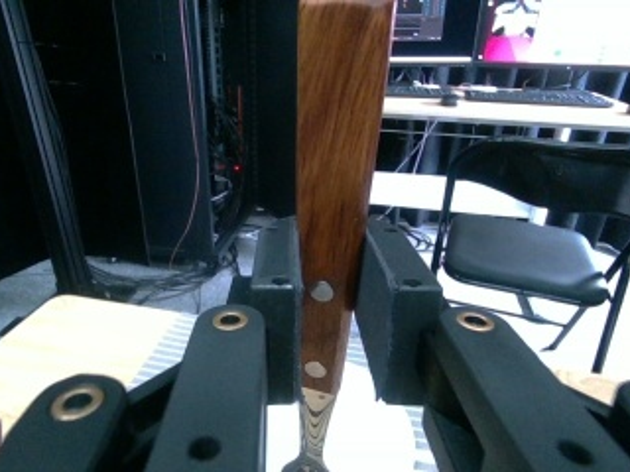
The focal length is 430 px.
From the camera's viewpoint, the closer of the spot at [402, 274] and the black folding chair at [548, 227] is the spot at [402, 274].
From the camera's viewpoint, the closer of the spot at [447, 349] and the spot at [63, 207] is the spot at [447, 349].
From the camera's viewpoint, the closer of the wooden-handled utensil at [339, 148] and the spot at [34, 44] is the wooden-handled utensil at [339, 148].
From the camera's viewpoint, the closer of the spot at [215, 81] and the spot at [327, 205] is the spot at [327, 205].
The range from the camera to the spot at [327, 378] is 0.10 m.
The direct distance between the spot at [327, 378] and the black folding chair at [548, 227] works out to 1.39 m.
